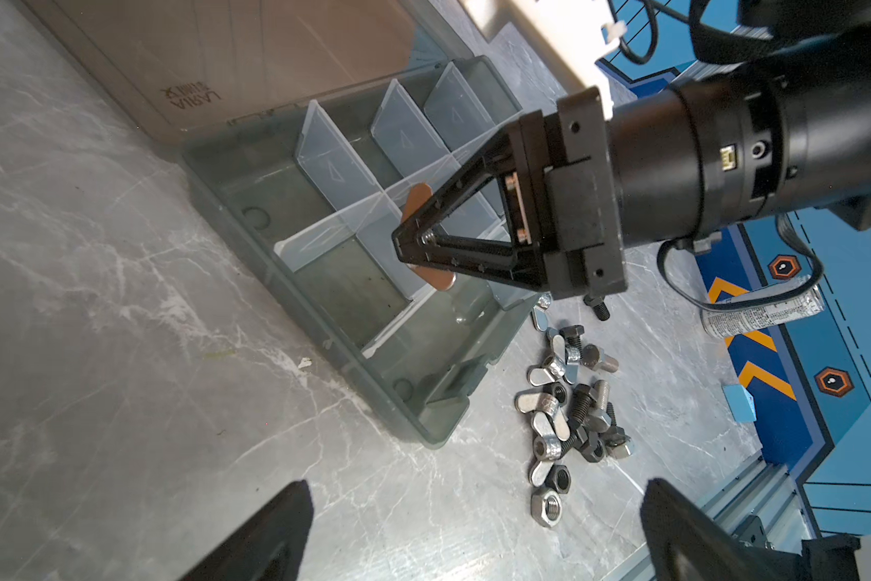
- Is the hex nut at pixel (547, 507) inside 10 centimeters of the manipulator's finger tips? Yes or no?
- no
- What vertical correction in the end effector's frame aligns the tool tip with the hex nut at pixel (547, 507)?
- down: 17.9 centimeters
